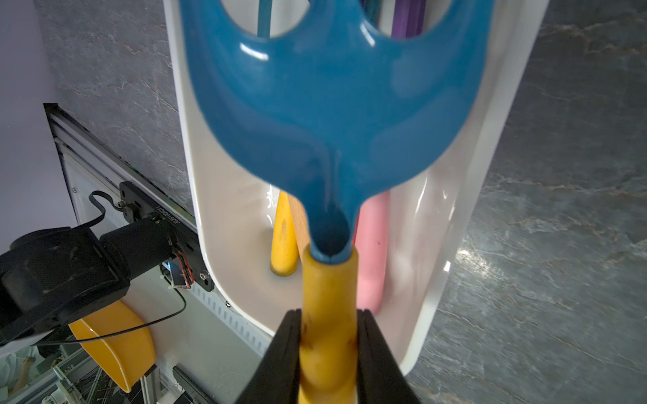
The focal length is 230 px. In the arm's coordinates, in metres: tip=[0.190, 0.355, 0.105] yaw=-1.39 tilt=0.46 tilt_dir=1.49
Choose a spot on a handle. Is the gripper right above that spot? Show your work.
Handle: at (329, 314)
Going straight down, the gripper lands at: (368, 247)
Gap right in the picture: about 0.009 m, after correcting for the viewing angle (in raw pixels, the point is left of the landing spot)
Gap up in the picture: about 0.026 m, after correcting for the viewing angle (in raw pixels, the point is below the landing spot)
Picture right, in the arm's axes = (cos(yaw), sin(yaw)) = (cos(-1.39), sin(-1.39)) = (0.180, -0.984)
Picture up, in the arm's axes = (-sin(yaw), cos(yaw)) = (0.984, 0.180)
Move = gap right * picture right + gap up * picture up = 0.009 * (0.180, -0.984) + 0.026 * (0.984, 0.180) = (0.027, -0.004) m
Target = tip + move = (0.190, 0.355) + (0.027, -0.004) = (0.217, 0.351) m
Length of the move = sqrt(0.027^2 + (-0.004)^2) = 0.027 m
Lined up (within 0.02 m)? 0.027 >= 0.02, so no
